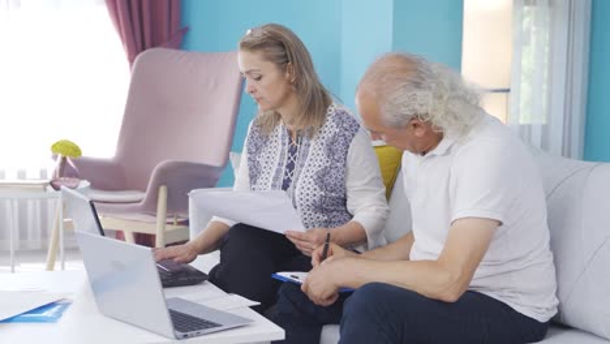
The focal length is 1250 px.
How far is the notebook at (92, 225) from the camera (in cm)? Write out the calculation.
Opposite edges: (60, 189), (201, 283)
Physical size ≈ 37.9 cm
Size in pixels = √((201 - 60)² + (283 - 189)²) = 169 px
Distance from the camera = focal length × physical size / size in pixels = 1250 × 37.9 / 169 = 280.3 cm
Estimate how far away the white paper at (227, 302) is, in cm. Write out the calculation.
Opposite edges: (194, 301), (259, 304)
Physical size ≈ 13.8 cm
Size in pixels = √((259 - 194)² + (304 - 301)²) = 65 px
Distance from the camera = focal length × physical size / size in pixels = 1250 × 13.8 / 65 = 265.4 cm
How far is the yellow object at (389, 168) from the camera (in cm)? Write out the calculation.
Opposite edges: (376, 145), (389, 198)
Physical size ≈ 15.4 cm
Size in pixels = √((389 - 376)² + (198 - 145)²) = 55 px
Distance from the camera = focal length × physical size / size in pixels = 1250 × 15.4 / 55 = 350.0 cm
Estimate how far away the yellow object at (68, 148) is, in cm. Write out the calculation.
Opposite edges: (50, 147), (82, 152)
Physical size ≈ 11.5 cm
Size in pixels = √((82 - 50)² + (152 - 147)²) = 32 px
Distance from the camera = focal length × physical size / size in pixels = 1250 × 11.5 / 32 = 449.2 cm
